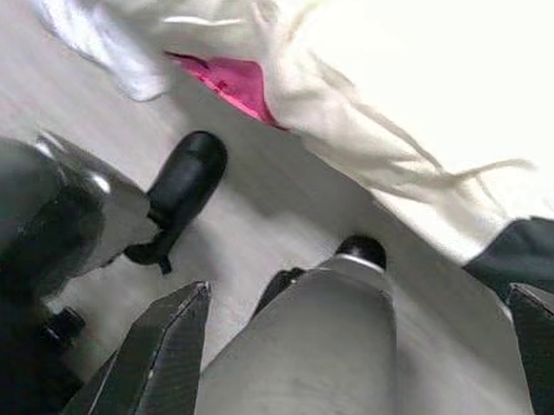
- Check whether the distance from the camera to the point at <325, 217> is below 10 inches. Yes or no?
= No
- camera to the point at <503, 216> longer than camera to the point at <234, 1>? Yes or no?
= No
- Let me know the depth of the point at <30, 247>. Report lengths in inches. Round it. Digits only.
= 12
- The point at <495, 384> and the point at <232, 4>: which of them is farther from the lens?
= point at <495, 384>
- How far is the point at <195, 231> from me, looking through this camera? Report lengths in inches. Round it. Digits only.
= 27
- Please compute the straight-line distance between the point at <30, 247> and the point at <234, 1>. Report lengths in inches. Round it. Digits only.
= 7
